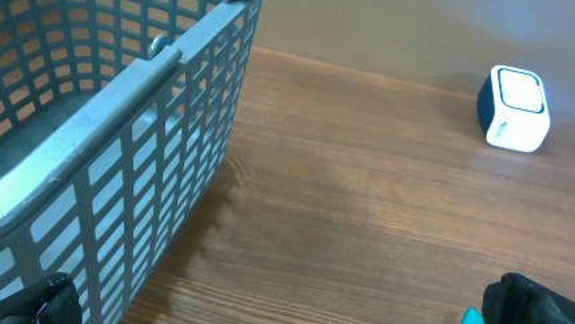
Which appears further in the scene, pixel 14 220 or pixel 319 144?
pixel 319 144

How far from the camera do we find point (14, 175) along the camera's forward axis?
5.65 inches

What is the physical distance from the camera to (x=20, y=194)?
13.9 cm

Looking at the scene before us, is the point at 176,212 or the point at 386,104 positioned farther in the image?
the point at 386,104

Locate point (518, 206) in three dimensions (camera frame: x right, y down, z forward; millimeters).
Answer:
(319, 61, 596)

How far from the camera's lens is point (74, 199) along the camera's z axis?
0.206m

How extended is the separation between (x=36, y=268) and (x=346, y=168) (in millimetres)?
447

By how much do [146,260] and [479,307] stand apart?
0.348m

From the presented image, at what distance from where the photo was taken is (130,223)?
0.281 meters

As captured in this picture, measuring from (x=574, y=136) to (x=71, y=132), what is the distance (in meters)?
0.833

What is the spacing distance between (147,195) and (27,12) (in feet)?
0.992

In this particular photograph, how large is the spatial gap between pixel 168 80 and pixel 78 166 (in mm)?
72

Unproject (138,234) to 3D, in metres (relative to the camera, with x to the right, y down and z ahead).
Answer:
(-0.106, 0.051, 0.309)

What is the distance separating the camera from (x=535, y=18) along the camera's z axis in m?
0.697

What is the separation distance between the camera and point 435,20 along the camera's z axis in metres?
0.724

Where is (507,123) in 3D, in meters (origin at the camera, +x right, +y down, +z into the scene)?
(0.339, -0.060, 0.660)

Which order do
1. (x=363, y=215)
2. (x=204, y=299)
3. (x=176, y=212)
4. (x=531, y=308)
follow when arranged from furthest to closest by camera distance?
(x=363, y=215) > (x=204, y=299) > (x=176, y=212) > (x=531, y=308)

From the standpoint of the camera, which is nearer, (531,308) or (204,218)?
(531,308)

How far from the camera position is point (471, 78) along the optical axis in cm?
78.5

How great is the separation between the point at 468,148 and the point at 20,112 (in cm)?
63.0

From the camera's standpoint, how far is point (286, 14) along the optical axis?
0.756 meters

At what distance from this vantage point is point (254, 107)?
0.664 m

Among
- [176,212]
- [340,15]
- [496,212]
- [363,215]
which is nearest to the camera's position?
[176,212]
